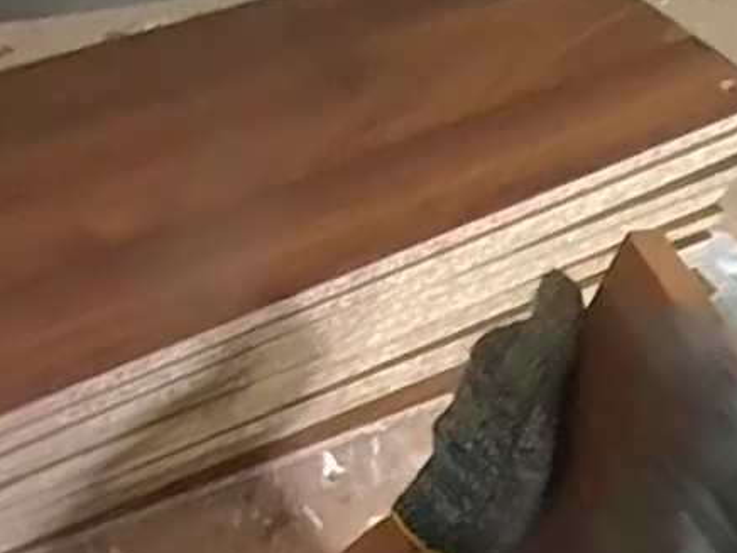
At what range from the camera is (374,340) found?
2.294 feet

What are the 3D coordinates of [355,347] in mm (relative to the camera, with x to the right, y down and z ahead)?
(-9, 51, 696)

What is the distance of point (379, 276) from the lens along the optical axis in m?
0.65

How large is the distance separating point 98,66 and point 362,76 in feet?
0.72

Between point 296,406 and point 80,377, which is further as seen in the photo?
point 296,406

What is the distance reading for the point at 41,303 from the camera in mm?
609

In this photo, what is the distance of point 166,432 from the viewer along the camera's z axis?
2.177ft

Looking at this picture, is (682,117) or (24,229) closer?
(24,229)

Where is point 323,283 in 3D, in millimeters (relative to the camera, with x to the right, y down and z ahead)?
(-29, 4, 625)

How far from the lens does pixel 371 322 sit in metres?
0.68

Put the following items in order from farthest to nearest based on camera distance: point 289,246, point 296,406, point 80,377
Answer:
point 296,406, point 289,246, point 80,377

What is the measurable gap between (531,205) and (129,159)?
0.30 metres

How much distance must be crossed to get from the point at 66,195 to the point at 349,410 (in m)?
0.27

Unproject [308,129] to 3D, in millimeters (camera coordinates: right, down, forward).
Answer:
(-45, -110, 721)

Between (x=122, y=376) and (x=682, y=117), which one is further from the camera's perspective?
(x=682, y=117)

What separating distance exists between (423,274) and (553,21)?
286 millimetres

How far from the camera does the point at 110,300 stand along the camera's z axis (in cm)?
61.5

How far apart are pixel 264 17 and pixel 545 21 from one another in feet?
0.78

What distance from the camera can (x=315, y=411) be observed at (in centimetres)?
74.7

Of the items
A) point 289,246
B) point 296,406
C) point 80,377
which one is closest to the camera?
point 80,377

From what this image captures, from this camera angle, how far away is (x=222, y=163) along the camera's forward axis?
2.357ft

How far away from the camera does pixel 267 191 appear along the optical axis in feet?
2.25

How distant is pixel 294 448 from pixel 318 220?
0.20 m
